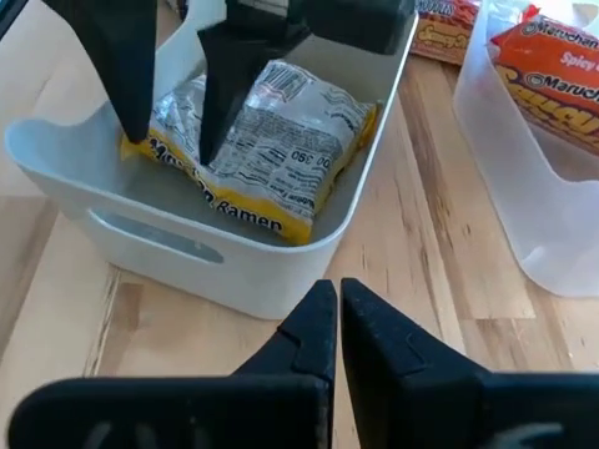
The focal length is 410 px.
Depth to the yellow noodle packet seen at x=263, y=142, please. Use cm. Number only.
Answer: 23.1
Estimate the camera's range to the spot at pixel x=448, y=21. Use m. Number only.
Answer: 0.309
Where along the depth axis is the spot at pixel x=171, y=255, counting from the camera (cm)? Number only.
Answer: 17.2
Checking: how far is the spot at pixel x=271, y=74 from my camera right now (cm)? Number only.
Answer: 24.9
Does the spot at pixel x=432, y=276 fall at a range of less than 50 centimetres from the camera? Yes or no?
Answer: yes
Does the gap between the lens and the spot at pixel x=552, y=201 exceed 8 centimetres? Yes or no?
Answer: yes
